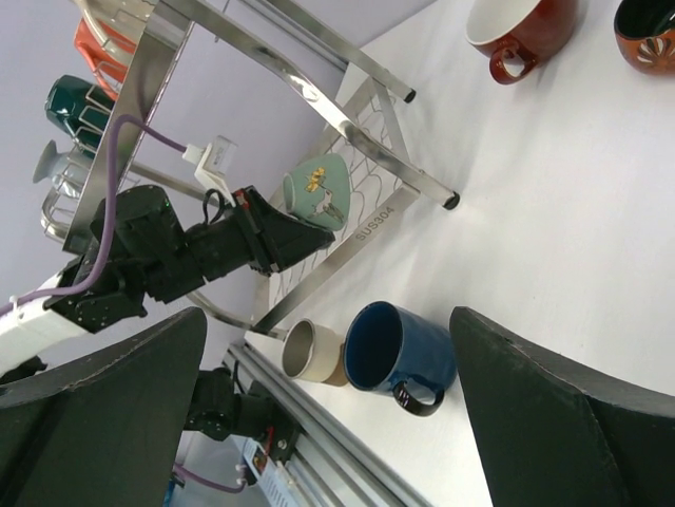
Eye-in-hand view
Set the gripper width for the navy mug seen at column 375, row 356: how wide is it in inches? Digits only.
3.1
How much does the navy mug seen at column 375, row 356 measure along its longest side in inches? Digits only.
4.5
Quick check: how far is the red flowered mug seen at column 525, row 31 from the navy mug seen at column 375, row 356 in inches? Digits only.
14.5
